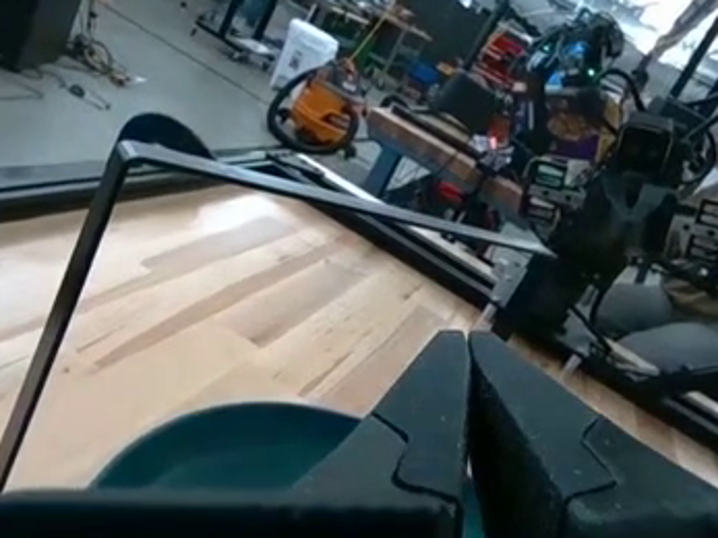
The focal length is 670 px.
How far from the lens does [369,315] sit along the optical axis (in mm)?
619

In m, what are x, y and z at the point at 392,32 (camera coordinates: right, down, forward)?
(0.255, -1.798, 5.015)

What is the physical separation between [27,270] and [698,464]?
24.97 inches

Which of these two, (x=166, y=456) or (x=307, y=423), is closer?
(x=166, y=456)

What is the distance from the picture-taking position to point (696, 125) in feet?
1.969

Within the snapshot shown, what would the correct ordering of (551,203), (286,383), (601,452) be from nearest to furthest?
(601,452) → (286,383) → (551,203)

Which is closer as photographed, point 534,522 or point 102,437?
point 534,522

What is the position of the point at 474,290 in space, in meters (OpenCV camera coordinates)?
(0.137, 0.025, 0.784)

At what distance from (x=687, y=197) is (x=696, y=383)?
279 millimetres

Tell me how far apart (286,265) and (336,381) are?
17.0cm

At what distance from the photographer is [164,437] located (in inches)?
9.29

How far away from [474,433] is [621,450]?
0.025 meters

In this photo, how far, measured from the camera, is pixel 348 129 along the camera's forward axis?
4.742 metres

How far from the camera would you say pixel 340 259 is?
71.4 centimetres

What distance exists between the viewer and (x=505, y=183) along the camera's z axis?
1868 millimetres

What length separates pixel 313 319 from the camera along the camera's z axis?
0.564 metres

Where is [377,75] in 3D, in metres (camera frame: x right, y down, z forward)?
(0.149, -1.486, 5.100)

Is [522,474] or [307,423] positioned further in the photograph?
[307,423]

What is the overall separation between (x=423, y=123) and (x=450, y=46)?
124.52 inches

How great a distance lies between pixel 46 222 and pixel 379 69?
15.877 ft

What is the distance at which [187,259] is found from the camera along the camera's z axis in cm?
55.4

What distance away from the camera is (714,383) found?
28.87 inches

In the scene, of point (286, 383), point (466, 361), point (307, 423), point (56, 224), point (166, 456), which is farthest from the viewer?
point (56, 224)
